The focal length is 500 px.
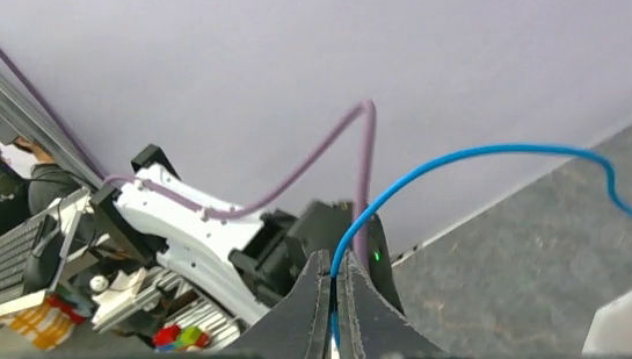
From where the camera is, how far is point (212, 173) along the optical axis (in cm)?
86.7

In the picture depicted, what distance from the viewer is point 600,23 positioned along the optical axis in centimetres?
74.4

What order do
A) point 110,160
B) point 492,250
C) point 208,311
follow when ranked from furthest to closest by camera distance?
point 208,311 → point 110,160 → point 492,250

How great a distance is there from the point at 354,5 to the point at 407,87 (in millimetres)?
150

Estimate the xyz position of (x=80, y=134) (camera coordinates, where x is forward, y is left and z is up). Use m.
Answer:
(0.836, 0.382, 0.073)

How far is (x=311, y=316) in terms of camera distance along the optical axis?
3.64 inches

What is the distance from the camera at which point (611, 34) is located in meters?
0.751

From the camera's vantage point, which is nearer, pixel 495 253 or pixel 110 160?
pixel 495 253

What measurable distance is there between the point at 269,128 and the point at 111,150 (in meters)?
0.266

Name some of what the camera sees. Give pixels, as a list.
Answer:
- blue cable (499,149)

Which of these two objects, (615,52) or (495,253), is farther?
(615,52)

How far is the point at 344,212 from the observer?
350 millimetres

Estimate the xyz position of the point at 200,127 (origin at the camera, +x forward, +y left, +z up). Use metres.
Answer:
(0.829, 0.187, 0.084)

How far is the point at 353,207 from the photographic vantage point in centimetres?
35.6

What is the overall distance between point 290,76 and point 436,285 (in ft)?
1.282

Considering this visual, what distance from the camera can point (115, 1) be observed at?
743 mm

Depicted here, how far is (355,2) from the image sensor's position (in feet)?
2.424

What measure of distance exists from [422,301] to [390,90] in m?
0.331
